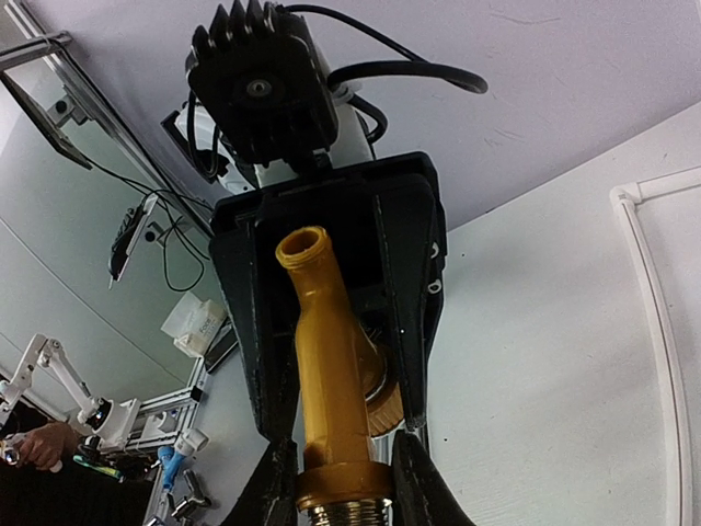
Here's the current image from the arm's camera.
Question: Give the depth of the threaded socket relative to the camera. A rough figure will do. Don't use digits.
Answer: Seven centimetres

